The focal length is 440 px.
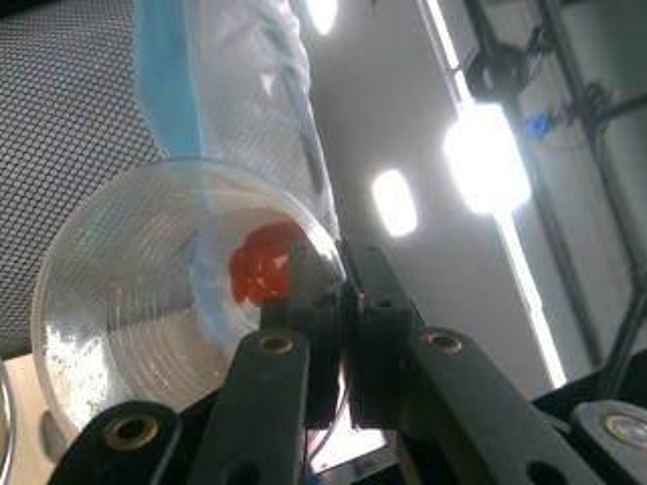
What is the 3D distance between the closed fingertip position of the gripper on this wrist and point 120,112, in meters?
0.14

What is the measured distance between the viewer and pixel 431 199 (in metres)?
2.30

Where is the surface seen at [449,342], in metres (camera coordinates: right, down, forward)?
(0.020, 0.016, 0.072)

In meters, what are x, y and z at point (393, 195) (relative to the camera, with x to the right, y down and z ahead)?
(0.360, -0.247, 2.328)

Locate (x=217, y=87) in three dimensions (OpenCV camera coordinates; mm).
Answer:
(-44, -64, 178)

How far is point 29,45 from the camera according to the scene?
0.20m

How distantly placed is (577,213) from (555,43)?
2.444ft

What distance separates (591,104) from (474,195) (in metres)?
0.59

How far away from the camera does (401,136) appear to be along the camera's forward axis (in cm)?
224.3

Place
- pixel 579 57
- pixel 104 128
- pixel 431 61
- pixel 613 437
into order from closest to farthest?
pixel 613 437 → pixel 104 128 → pixel 579 57 → pixel 431 61

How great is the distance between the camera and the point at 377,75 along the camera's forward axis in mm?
2147

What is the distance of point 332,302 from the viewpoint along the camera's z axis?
82mm

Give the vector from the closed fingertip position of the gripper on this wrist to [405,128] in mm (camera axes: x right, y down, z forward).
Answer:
(405, -577, 2118)

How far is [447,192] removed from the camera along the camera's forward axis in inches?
90.00

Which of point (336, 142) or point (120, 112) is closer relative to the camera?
point (120, 112)

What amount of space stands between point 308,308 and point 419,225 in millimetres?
2319

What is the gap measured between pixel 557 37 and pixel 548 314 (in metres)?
1.24

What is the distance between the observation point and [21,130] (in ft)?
0.63

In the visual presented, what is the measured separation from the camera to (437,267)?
235.9 cm

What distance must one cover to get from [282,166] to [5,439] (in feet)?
0.48

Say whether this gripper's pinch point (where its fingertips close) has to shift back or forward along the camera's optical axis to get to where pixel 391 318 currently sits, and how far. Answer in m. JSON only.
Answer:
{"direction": "back", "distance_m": 0.038}

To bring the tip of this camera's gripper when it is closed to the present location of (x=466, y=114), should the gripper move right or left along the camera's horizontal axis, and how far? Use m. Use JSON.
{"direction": "right", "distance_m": 0.643}

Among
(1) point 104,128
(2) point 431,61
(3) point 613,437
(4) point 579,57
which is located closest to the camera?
(3) point 613,437

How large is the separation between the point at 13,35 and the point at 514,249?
2214mm

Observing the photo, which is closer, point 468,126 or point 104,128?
point 104,128

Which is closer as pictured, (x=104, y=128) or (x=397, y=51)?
(x=104, y=128)

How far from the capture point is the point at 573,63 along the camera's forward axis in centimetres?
192.2
